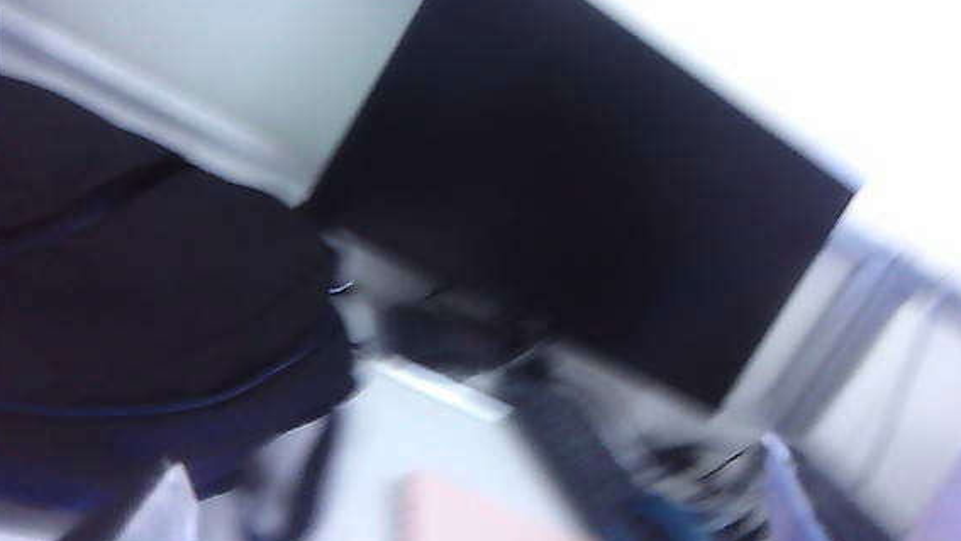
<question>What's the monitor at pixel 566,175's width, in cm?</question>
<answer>About 30.8 centimeters</answer>
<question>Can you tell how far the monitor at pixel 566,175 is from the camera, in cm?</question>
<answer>About 77.4 centimeters</answer>
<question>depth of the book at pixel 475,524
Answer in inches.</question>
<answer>About 20.9 inches</answer>
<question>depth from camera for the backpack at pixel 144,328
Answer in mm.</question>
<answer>About 419 millimeters</answer>
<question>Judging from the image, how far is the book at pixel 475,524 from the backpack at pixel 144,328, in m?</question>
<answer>About 0.258 meters</answer>
